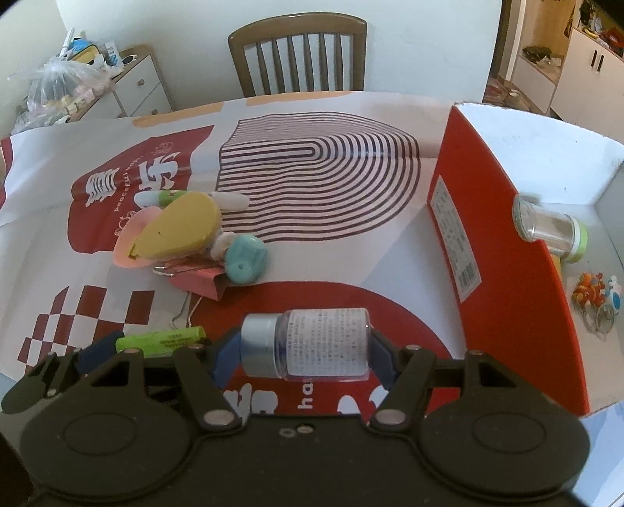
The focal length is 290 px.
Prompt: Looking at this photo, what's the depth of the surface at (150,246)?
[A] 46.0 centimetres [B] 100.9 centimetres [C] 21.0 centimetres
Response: C

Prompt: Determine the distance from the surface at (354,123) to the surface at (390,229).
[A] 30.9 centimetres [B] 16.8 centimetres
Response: B

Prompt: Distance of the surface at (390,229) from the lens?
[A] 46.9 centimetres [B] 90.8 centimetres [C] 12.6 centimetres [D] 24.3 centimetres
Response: D

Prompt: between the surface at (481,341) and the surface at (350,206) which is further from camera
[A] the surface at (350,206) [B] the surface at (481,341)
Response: A

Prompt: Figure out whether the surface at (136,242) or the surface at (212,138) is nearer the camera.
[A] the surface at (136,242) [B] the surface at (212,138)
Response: A

